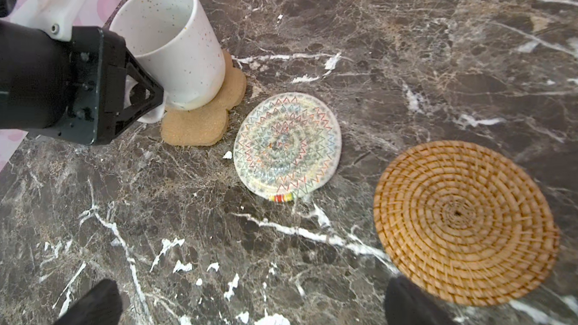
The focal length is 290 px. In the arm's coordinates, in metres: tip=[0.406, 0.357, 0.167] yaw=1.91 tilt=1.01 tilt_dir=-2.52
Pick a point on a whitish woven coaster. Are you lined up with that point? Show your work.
Whitish woven coaster: pixel (286, 144)
Spot straight below the gripper: (328, 291)
Error right in the image ≈ -0.023 m
Error up in the image ≈ 0.118 m
Image right, in the arm's axes = (cos(yaw), sin(yaw)) = (cos(1.91), sin(1.91)) = (-0.333, 0.943)
Image up, in the arm's axes = (-sin(yaw), cos(yaw)) = (-0.943, -0.333)
Move = error right * image right + error up * image up = -0.023 * (-0.333, 0.943) + 0.118 * (-0.943, -0.333) = (-0.104, -0.061) m
New position = tip + move = (0.406, 0.357) + (-0.104, -0.061) = (0.302, 0.296) m
Distance to move = sqrt((-0.104)^2 + (-0.061)^2) = 0.121 m
Lined up (within 0.02 m)? 0.121 >= 0.02, so no
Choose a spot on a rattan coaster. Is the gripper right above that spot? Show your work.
Rattan coaster: pixel (464, 220)
Spot straight below the gripper: (328, 291)
Error right in the image ≈ 0.101 m
Error up in the image ≈ 0.042 m
Image right, in the arm's axes = (cos(yaw), sin(yaw)) = (cos(1.91), sin(1.91)) = (-0.333, 0.943)
Image up, in the arm's axes = (-sin(yaw), cos(yaw)) = (-0.943, -0.333)
Move = error right * image right + error up * image up = 0.101 * (-0.333, 0.943) + 0.042 * (-0.943, -0.333) = (-0.073, 0.081) m
New position = tip + move = (0.406, 0.357) + (-0.073, 0.081) = (0.333, 0.438) m
Distance to move = sqrt((-0.073)^2 + 0.081^2) = 0.109 m
Lined up (within 0.02 m)? 0.109 >= 0.02, so no
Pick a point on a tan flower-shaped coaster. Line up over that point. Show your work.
Tan flower-shaped coaster: pixel (197, 122)
Spot straight below the gripper: (328, 291)
Error right in the image ≈ -0.124 m
Error up in the image ≈ 0.163 m
Image right, in the arm's axes = (cos(yaw), sin(yaw)) = (cos(1.91), sin(1.91)) = (-0.333, 0.943)
Image up, in the arm's axes = (-sin(yaw), cos(yaw)) = (-0.943, -0.333)
Move = error right * image right + error up * image up = -0.124 * (-0.333, 0.943) + 0.163 * (-0.943, -0.333) = (-0.112, -0.171) m
New position = tip + move = (0.406, 0.357) + (-0.112, -0.171) = (0.294, 0.186) m
Distance to move = sqrt((-0.112)^2 + (-0.171)^2) = 0.204 m
Already lined up (within 0.02 m)? 0.204 >= 0.02, so no
